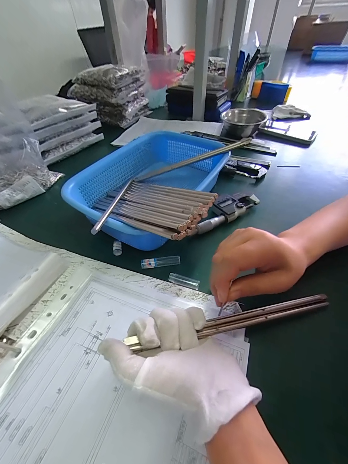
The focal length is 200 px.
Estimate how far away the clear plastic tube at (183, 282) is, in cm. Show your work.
Edges: (168, 276), (199, 286)
True size ≈ 4.5 cm
Size in the image = √((199 − 168)² + (286 − 276)²) = 33 px
Distance = focal length × true size / size in the image = 200 × 4.5 / 33 = 27.3 cm
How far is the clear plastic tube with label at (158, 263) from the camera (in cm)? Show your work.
Edges: (141, 264), (180, 260)
True size ≈ 6.0 cm
Size in the image = √((180 − 141)² + (264 − 260)²) = 39 px
Distance = focal length × true size / size in the image = 200 × 6.0 / 39 = 30.8 cm
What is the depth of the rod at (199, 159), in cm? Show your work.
Edges: (134, 180), (251, 139)
True size ≈ 25.0 cm
Size in the image = √((251 − 134)² + (180 − 139)²) = 124 px
Distance = focal length × true size / size in the image = 200 × 25.0 / 124 = 40.3 cm
